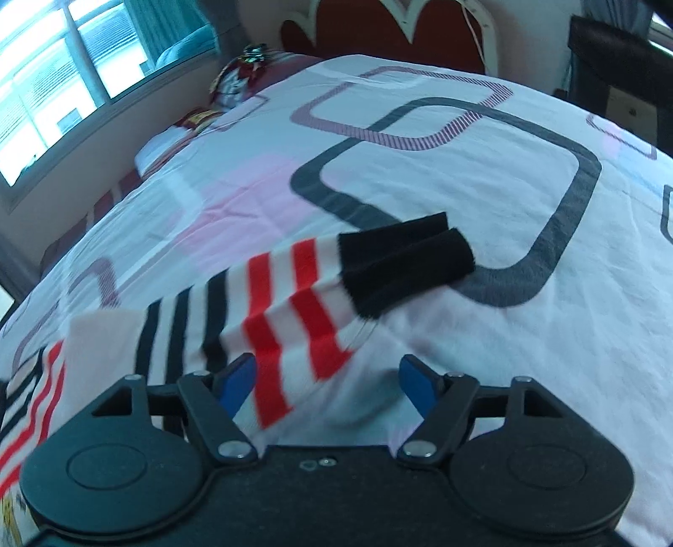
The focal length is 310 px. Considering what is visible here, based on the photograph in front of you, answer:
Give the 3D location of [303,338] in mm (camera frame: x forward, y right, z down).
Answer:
(183, -15, 31)

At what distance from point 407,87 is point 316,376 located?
1.435 ft

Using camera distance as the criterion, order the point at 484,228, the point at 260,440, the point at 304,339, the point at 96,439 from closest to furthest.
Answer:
the point at 96,439, the point at 260,440, the point at 304,339, the point at 484,228

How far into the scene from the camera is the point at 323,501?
44mm

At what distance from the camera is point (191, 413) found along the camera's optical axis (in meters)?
0.07

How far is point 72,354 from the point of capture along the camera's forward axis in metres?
0.23

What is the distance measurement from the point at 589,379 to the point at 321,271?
0.590ft

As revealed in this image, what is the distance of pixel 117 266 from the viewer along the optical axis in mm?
327

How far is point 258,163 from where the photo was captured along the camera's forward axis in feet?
1.19

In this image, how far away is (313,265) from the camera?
8.24 inches

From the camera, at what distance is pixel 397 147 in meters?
0.30

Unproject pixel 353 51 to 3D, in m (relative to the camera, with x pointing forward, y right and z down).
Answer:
(1.258, 0.129, -1.188)

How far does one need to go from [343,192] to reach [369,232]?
0.09 m

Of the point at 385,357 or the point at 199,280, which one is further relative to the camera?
the point at 199,280

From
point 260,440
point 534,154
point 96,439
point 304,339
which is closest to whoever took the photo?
point 96,439

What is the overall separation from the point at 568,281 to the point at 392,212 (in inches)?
5.72

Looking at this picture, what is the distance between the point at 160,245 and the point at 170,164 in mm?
257

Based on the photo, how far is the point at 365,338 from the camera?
0.587ft

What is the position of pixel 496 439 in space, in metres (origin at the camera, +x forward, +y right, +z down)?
(0.055, 0.036, 0.033)

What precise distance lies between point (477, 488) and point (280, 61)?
1579 mm

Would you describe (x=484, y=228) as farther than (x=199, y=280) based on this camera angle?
No

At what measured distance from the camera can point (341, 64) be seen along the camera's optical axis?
1.718 ft
